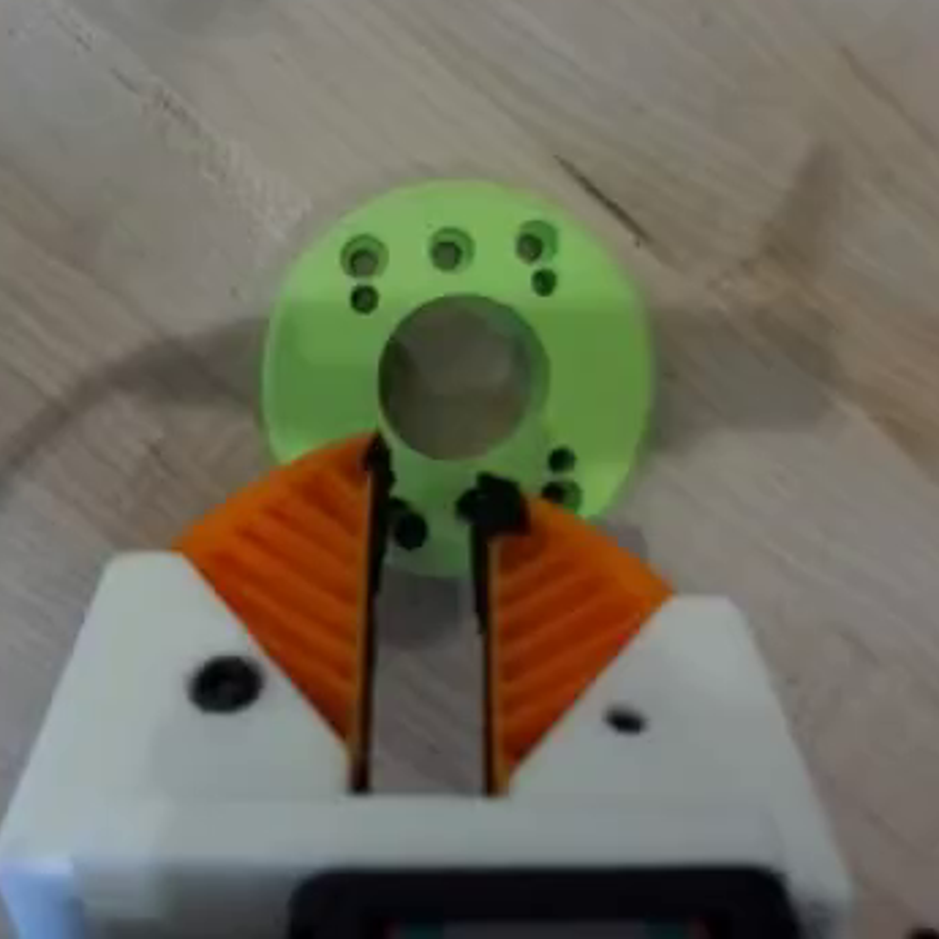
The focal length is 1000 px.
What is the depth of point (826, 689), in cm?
24.9
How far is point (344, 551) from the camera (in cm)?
17.1
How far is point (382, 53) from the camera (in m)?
0.232
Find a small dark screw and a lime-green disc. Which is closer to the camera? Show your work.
Small dark screw: at (227, 681), depth ≈ 14.6 cm
Lime-green disc: at (464, 243), depth ≈ 20.1 cm
Comparison: 14.6 < 20.1
Answer: small dark screw
